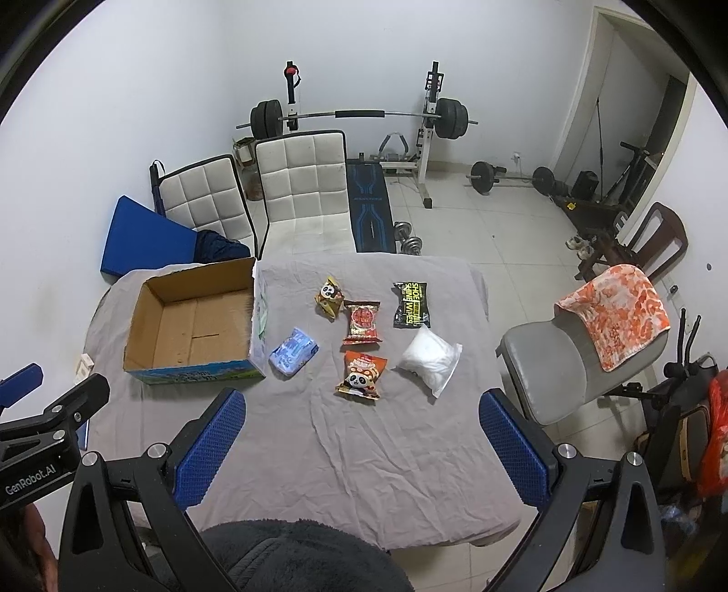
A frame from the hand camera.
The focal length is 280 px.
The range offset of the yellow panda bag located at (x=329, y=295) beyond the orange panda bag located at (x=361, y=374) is 3.6 inches.
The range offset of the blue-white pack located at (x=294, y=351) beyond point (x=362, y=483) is 4.4 inches.
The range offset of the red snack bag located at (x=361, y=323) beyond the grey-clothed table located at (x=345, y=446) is 4.9 inches.
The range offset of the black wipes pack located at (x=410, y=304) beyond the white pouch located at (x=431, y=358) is 4.4 inches.
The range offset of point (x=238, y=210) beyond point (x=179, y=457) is 41.4 inches.
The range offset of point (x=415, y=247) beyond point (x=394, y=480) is 47.4 inches.
